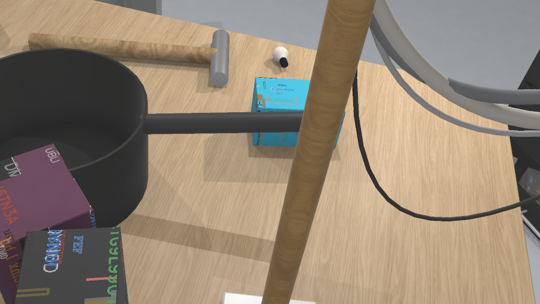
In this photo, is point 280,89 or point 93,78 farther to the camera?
point 280,89

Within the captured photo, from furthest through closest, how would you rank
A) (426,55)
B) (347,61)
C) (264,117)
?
1. (426,55)
2. (264,117)
3. (347,61)

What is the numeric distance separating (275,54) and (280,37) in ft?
5.262

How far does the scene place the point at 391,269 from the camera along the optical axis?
0.625 meters

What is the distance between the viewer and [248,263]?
0.607 m

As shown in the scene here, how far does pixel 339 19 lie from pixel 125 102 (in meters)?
0.440

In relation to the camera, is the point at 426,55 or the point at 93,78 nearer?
the point at 93,78

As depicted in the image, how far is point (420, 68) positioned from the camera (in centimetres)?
31.1

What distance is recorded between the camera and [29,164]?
1.291 feet

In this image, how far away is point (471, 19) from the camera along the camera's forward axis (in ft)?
9.018

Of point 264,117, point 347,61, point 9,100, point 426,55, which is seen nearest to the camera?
point 347,61

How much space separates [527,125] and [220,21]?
222.2 cm

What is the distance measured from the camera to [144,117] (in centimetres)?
58.1

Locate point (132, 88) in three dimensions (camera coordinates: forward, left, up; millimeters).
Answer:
(642, 158, 73)

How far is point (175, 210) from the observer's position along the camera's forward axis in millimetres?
646

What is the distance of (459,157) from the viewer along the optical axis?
30.37 inches

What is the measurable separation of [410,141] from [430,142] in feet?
0.096

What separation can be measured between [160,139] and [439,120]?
1.334 feet

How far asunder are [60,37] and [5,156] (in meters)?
0.224

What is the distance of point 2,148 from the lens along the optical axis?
0.674 meters

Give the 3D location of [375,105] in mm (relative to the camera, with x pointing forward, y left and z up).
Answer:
(829, -157, 69)

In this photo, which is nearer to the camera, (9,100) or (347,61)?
(347,61)

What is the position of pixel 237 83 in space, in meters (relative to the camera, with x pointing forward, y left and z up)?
(0.826, 0.048, 0.102)
